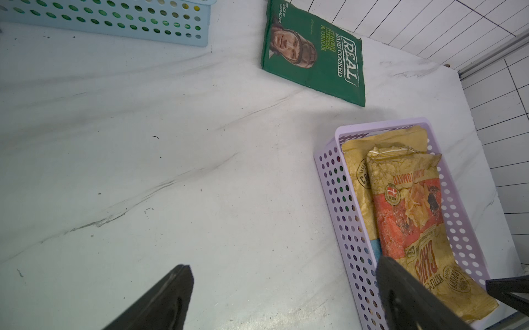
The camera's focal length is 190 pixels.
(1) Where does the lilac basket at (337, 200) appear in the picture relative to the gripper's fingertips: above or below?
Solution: In the picture, the lilac basket at (337, 200) is above the gripper's fingertips.
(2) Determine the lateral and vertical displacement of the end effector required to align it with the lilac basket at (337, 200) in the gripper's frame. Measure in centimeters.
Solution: You'd move 11.0 cm to the right and 9.9 cm down.
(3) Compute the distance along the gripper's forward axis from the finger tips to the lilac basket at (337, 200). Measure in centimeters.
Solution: About 18.6 cm along the axis.
